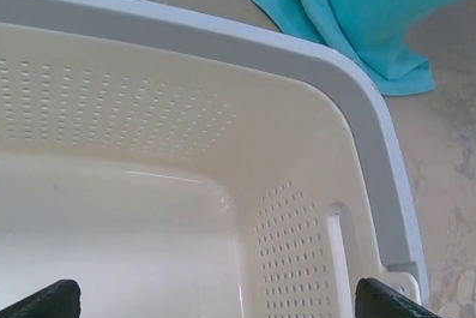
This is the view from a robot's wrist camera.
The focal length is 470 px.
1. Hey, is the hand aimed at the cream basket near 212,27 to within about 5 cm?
yes
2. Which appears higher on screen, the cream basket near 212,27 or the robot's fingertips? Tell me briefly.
The cream basket near 212,27 is higher in the image.
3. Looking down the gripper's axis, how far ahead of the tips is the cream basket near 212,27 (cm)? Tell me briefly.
Estimated 12.9 cm.
